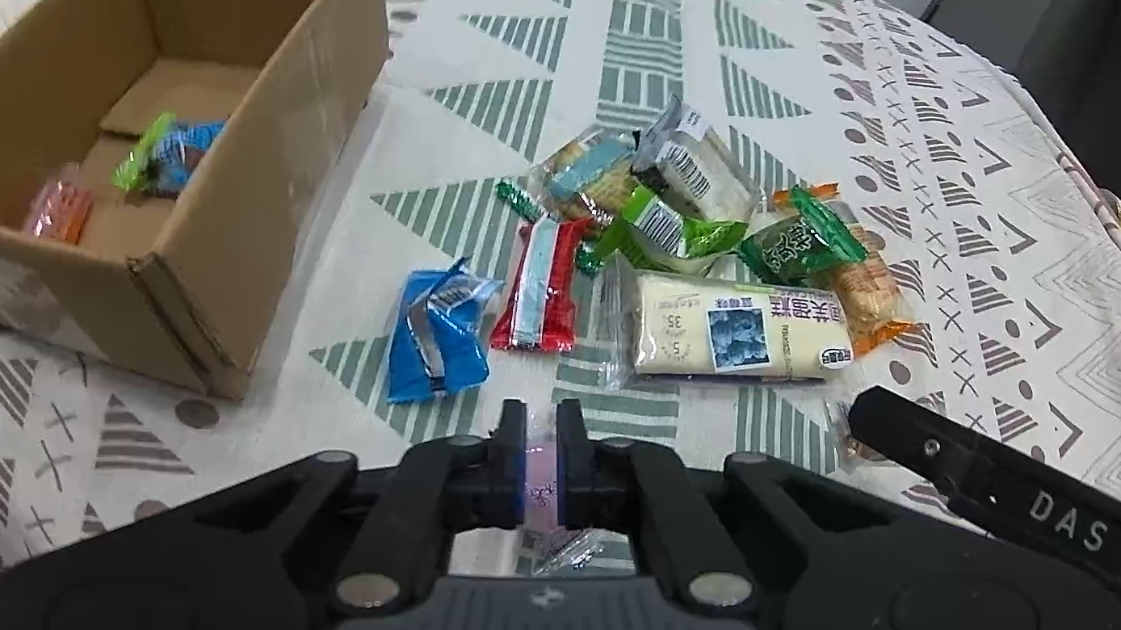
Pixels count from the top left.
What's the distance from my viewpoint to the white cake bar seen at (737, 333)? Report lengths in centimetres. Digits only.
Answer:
24.5
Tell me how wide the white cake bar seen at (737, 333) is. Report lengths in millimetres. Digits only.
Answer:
39
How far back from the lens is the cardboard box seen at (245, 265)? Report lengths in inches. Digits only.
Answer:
7.0
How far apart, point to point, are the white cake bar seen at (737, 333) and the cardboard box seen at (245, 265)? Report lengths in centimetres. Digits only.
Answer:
19.3
